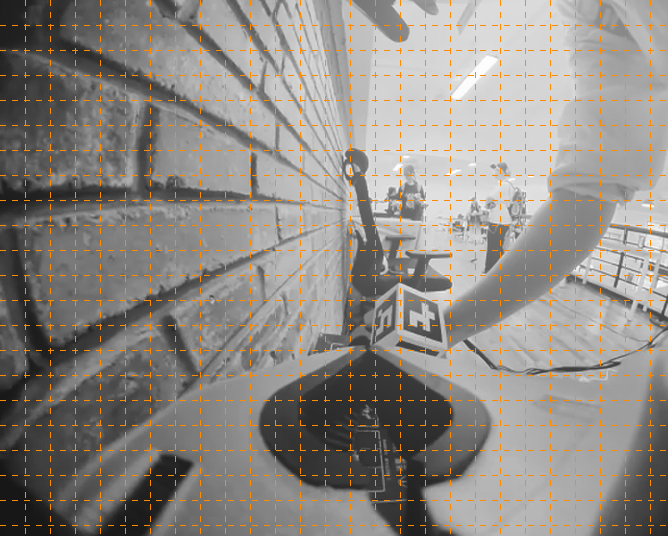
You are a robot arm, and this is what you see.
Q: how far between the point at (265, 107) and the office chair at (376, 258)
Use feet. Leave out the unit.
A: 3.0
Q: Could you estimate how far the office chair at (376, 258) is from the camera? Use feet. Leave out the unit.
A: 3.3
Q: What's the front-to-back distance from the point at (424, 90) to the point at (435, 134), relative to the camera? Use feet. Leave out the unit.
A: 2.4
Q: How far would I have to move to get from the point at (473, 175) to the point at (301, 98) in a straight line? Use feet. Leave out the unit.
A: 16.6
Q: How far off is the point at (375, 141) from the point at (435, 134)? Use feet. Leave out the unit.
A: 4.1
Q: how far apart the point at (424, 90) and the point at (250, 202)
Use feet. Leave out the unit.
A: 12.6
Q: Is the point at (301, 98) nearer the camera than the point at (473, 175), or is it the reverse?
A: point at (301, 98)
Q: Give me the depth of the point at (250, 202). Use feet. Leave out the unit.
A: 0.6
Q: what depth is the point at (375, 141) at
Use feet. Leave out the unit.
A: 11.1
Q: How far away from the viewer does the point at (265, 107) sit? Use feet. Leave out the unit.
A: 0.6
